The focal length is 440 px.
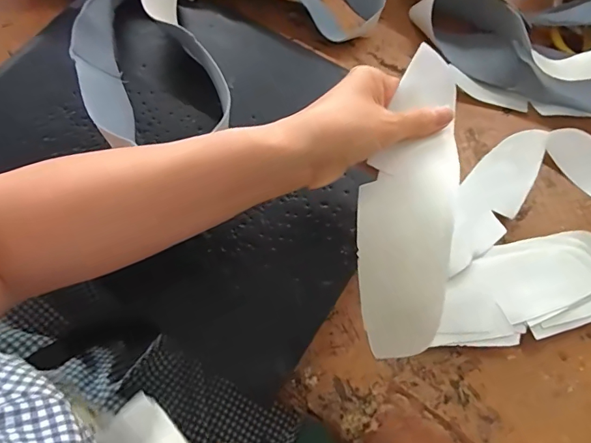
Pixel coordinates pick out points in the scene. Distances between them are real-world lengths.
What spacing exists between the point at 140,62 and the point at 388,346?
371 mm

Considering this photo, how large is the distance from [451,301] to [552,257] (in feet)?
0.355

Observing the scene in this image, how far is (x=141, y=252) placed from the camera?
317 mm

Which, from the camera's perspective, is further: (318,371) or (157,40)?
(157,40)

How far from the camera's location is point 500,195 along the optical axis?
0.431 metres

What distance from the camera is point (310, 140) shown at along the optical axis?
10.75 inches

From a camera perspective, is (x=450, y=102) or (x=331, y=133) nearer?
(x=331, y=133)

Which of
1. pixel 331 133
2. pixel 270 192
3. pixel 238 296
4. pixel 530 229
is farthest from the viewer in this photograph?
pixel 530 229

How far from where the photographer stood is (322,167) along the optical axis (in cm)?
28.6

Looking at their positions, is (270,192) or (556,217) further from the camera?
(556,217)

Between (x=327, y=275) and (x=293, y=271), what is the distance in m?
0.030

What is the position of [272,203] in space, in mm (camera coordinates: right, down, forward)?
(-22, -19, 411)

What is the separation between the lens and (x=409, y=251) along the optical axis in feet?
1.002

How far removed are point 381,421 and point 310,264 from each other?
138 mm

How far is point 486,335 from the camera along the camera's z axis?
387 millimetres

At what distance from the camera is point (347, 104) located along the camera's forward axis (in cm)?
28.7

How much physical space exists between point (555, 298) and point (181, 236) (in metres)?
0.330

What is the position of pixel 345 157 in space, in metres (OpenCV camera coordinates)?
(0.034, -0.044, 0.289)

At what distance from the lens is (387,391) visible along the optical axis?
383mm

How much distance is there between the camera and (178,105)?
433mm

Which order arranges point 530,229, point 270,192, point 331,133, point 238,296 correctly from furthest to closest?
point 530,229, point 238,296, point 270,192, point 331,133

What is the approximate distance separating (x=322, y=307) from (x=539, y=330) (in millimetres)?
190

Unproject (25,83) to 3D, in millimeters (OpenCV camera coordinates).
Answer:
(-272, -141, 432)
